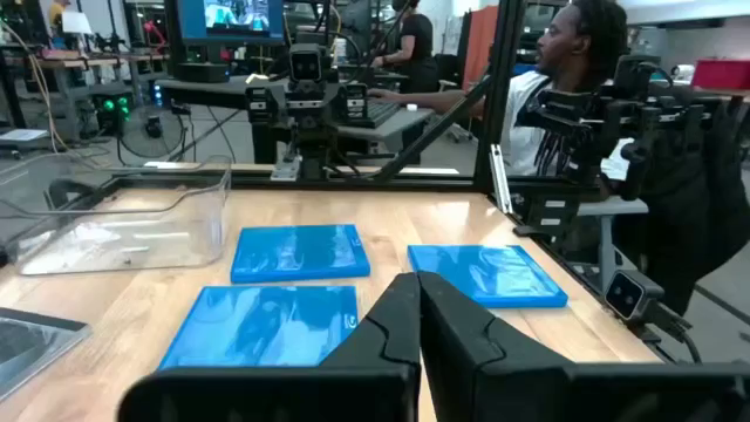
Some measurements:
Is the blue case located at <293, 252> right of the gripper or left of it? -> left
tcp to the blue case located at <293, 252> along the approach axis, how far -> 0.367 metres
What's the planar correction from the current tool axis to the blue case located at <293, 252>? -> left by 0.126 metres, down by 0.167 metres
